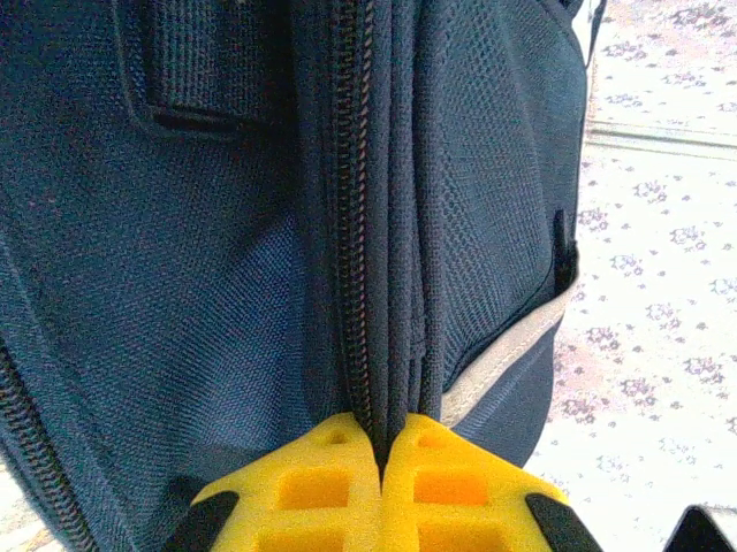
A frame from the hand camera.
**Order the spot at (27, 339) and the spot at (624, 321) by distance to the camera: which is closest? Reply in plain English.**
The nearer to the camera, of the spot at (27, 339) and the spot at (624, 321), is the spot at (27, 339).

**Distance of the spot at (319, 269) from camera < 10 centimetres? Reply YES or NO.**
YES

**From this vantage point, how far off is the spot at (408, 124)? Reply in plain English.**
The spot at (408, 124) appears at a camera distance of 7.7 centimetres.

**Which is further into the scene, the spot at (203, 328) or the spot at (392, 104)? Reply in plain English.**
Of the pair the spot at (203, 328) and the spot at (392, 104), the one farther out is the spot at (203, 328).

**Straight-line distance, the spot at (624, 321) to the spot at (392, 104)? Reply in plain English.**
The direct distance between the spot at (624, 321) and the spot at (392, 104) works out to 70.6 centimetres.

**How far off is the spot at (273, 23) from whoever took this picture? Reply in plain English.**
The distance from the camera to the spot at (273, 23) is 8.2 centimetres.

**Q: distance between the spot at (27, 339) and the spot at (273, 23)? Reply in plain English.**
Going straight from the spot at (27, 339) to the spot at (273, 23) covers 7.1 centimetres.

